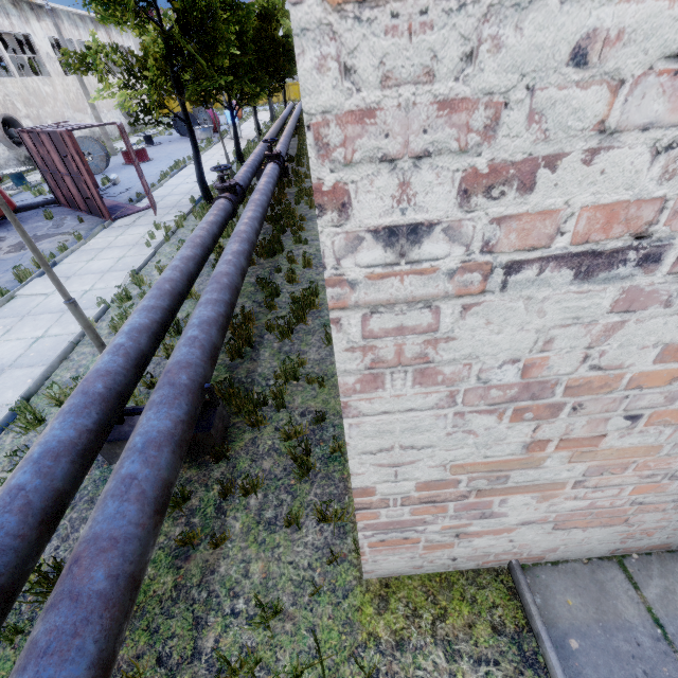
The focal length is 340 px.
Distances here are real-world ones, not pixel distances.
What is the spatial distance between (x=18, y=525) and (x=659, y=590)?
5705mm

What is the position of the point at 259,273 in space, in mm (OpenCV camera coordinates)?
(-2070, -1686, 8773)

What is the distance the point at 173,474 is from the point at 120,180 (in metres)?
21.6

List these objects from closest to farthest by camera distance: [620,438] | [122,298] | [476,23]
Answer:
[476,23] → [620,438] → [122,298]

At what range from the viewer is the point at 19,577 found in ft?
9.08

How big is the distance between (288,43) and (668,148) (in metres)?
40.9

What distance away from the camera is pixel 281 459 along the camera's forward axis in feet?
14.8

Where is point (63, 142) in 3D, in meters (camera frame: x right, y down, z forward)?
(-9.71, -6.92, 11.93)

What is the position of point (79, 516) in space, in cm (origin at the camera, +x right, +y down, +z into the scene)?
(-316, 217, 414)

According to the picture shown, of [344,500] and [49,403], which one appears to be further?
[49,403]

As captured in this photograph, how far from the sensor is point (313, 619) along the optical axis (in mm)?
3166

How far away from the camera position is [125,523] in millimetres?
2770

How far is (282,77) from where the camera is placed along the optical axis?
2509cm

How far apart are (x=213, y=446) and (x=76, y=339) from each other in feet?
15.8

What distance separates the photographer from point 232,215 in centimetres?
996

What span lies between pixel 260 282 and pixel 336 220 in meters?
7.21

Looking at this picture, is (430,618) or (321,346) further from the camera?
(321,346)

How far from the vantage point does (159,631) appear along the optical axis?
320 centimetres

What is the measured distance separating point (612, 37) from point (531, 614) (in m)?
3.92

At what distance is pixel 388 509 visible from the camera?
2.47 metres

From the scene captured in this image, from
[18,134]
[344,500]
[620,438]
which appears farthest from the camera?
[18,134]

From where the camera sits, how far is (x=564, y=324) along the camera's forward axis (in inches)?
58.2

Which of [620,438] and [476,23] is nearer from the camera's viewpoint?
[476,23]
